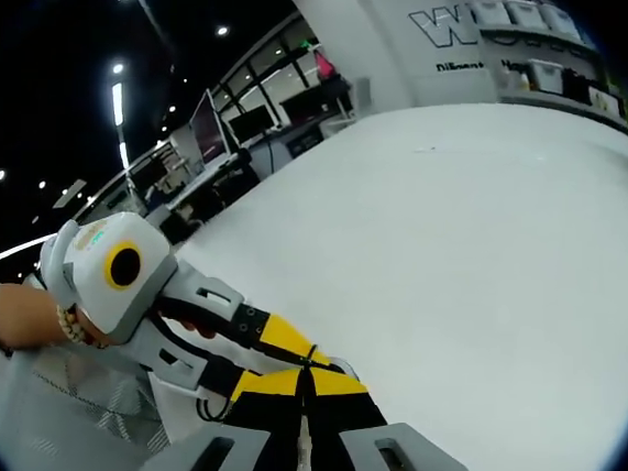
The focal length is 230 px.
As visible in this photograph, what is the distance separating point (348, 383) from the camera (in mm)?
79

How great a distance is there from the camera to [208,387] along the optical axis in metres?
0.100

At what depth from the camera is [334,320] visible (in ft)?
0.603

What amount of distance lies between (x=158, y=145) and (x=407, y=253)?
5.727 m

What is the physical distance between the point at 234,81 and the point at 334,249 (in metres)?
4.927

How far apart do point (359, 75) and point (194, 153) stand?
14.224 ft

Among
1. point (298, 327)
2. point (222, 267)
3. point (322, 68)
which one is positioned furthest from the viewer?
point (322, 68)

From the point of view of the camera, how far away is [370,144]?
0.567m

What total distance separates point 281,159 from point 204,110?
4.914 feet

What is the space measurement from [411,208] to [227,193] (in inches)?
115.16

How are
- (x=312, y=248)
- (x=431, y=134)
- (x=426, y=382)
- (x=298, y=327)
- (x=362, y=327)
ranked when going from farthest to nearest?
(x=431, y=134), (x=312, y=248), (x=298, y=327), (x=362, y=327), (x=426, y=382)

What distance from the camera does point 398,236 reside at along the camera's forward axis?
239 mm

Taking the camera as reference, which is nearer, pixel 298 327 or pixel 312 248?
pixel 298 327

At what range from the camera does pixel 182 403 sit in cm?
15.4

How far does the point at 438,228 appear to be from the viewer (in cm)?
22.1

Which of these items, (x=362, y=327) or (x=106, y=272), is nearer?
(x=106, y=272)

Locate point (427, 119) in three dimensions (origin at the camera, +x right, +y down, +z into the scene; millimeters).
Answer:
(363, -378, 617)

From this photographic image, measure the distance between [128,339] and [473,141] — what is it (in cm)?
57.7

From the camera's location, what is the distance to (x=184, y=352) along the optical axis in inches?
4.28

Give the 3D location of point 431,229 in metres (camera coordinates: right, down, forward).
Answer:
(0.124, -0.008, 0.224)

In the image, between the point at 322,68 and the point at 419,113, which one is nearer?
the point at 419,113

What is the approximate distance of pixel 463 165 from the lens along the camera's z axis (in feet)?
0.998

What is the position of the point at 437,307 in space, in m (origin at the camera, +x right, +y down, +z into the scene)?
(0.094, 0.053, 0.153)
